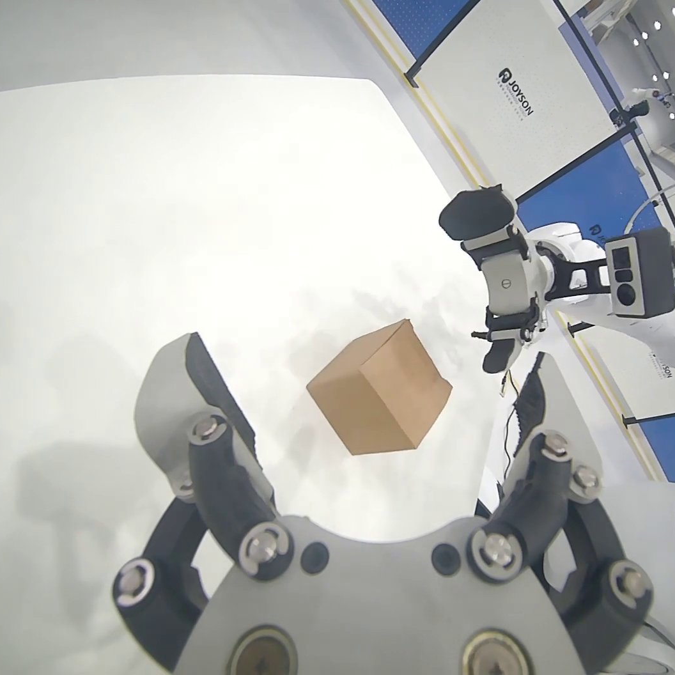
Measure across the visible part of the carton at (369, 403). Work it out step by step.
Physical span ≈ 11.0 cm
Opposite edges: (332, 427), (434, 363)
Span in pixels = √((434 - 332)² + (427 - 363)²) = 120 px
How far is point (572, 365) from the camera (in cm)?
302.1
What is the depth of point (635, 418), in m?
3.407
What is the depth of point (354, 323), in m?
0.347
